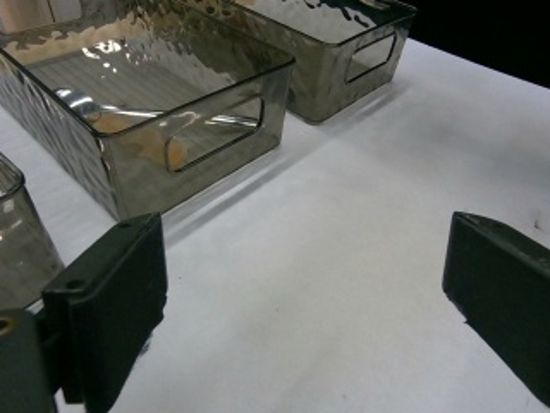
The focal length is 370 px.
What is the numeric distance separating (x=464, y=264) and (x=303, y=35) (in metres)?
0.264

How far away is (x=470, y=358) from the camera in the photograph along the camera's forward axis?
0.673 ft

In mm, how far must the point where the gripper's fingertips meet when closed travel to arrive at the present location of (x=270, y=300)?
116

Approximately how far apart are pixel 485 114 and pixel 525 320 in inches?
15.27

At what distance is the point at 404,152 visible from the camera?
33.3 centimetres

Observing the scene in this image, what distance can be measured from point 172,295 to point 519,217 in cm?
26.4

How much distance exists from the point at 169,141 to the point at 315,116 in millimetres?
164

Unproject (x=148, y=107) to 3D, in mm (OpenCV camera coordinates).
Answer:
(-114, -90, 338)

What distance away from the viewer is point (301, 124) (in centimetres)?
34.7

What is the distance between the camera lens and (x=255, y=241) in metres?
0.247

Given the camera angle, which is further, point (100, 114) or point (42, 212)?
point (100, 114)

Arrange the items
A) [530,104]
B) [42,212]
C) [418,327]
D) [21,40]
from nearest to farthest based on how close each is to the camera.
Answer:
[418,327] → [42,212] → [21,40] → [530,104]

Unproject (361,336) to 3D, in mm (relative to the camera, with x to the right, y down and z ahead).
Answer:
(49, 73, 209)

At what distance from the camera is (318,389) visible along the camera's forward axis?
186mm

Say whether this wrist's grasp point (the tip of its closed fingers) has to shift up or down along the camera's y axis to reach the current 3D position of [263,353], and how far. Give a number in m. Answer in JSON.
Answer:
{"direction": "down", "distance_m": 0.070}

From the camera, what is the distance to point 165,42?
1.217ft

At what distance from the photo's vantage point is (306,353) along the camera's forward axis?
0.199 m

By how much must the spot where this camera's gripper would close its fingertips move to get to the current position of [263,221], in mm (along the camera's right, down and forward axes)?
(-18, 3, 147)

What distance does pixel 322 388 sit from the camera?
0.187 m

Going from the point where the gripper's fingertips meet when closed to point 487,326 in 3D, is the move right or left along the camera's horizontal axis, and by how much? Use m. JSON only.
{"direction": "right", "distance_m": 0.038}

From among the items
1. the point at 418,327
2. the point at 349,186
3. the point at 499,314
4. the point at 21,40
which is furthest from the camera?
the point at 21,40

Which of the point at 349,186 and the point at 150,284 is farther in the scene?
the point at 349,186

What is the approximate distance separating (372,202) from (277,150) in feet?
0.297

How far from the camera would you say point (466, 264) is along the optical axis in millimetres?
89

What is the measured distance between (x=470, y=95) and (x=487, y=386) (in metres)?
0.336

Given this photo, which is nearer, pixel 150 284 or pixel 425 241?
pixel 150 284

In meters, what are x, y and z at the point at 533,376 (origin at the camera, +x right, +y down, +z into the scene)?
(0.050, 0.033, 0.071)
